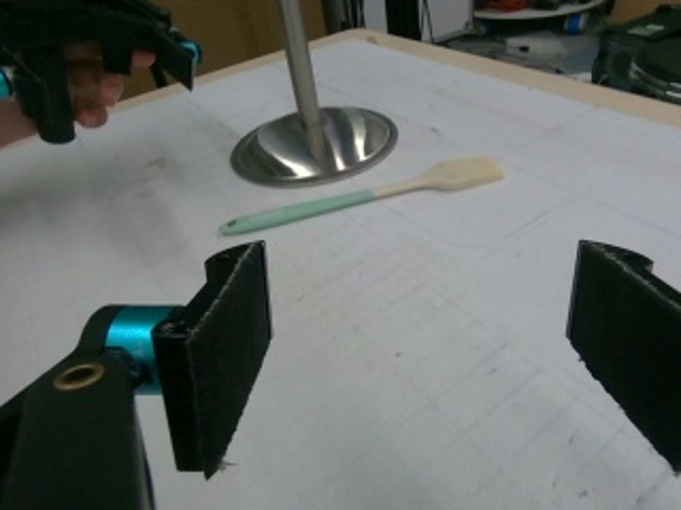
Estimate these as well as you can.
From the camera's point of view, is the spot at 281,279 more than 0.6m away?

No

